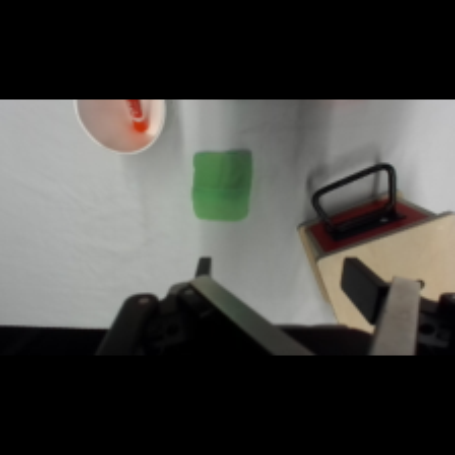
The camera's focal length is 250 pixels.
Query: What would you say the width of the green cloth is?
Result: 0.072 metres
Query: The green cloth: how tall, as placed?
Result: 0.045 metres
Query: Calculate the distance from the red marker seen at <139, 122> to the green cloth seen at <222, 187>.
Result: 0.130 metres
